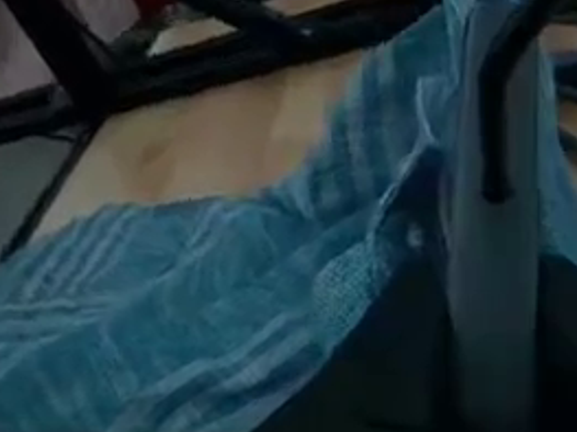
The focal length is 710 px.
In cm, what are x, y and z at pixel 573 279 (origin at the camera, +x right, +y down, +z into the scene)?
(3.8, 0.9, 9.1)

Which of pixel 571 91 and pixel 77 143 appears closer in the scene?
pixel 571 91

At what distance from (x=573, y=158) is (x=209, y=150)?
1.007 ft

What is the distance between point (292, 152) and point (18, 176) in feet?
0.978

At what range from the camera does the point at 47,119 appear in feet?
2.552

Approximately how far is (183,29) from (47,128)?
0.176 metres

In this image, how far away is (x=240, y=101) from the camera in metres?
0.657

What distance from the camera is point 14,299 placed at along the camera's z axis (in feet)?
1.685

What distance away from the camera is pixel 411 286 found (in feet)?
0.299

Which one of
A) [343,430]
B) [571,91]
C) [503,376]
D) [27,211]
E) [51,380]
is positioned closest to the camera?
[343,430]

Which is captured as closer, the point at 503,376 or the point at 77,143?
the point at 503,376

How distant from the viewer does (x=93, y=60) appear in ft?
2.481

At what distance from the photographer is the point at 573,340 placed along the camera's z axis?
74mm

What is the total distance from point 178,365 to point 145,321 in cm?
3.5

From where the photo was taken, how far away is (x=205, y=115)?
664 mm

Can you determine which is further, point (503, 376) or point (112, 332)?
point (112, 332)

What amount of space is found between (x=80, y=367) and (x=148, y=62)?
18.77 inches

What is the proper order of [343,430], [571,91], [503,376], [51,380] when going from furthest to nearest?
[571,91] > [51,380] > [503,376] > [343,430]

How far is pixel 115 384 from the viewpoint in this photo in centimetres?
33.9

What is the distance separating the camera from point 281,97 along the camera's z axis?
63.4 centimetres

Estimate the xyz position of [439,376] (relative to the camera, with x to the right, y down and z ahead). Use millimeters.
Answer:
(16, 17, 75)

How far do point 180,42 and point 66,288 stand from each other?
356 mm

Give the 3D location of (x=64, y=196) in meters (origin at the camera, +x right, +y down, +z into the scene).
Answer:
(-0.188, -0.018, 0.649)
